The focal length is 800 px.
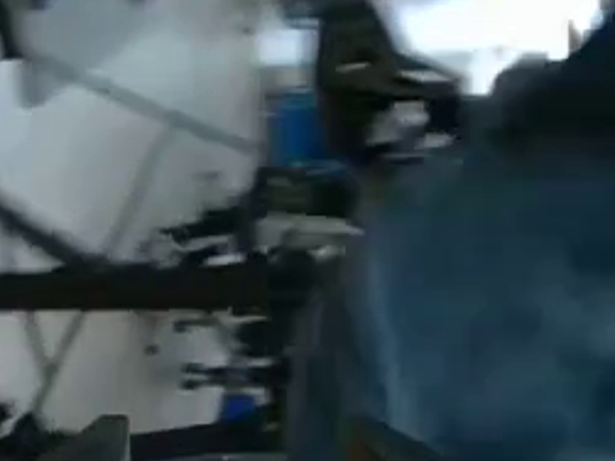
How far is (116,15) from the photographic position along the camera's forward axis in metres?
1.482

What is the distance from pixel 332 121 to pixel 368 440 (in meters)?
0.365

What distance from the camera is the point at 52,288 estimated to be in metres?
0.784

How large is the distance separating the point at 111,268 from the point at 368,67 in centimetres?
40.2

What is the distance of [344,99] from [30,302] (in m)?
0.484

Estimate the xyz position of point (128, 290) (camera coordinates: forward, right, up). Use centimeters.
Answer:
(76.0, -17.5, -5.8)

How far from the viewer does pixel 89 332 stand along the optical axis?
3.539 m

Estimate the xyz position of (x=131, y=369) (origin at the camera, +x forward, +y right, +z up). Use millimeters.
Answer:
(4122, -942, -739)

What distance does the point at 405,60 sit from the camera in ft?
1.496

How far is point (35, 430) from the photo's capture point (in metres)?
0.946

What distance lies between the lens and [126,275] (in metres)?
0.759

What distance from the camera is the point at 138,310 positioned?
29.92 inches

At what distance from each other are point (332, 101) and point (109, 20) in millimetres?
1093

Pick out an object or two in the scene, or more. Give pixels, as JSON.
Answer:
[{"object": "denim", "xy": [591, 243]}]

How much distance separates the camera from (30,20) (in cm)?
106.5
